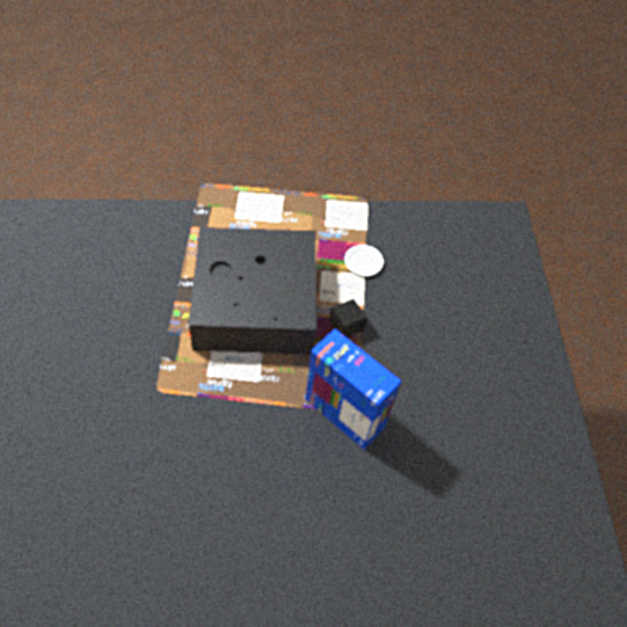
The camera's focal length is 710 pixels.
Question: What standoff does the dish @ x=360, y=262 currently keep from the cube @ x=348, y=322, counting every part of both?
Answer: 2.8 inches

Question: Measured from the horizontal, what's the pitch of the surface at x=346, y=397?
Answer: 90 degrees

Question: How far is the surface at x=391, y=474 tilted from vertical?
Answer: 90 degrees

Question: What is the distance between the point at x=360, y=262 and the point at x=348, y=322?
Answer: 6.2 inches

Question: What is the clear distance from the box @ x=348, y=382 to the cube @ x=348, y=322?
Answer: 3.0 inches

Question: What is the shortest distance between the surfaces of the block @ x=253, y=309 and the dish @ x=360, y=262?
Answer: 2.2 inches

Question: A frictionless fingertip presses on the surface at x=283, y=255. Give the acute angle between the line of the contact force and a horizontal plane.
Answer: 90 degrees

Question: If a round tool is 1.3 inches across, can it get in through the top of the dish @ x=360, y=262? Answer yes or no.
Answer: yes

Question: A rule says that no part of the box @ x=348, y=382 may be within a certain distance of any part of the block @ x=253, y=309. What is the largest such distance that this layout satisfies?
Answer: 1.9 inches

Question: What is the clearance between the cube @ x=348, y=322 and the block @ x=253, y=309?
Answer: 1.0 inches

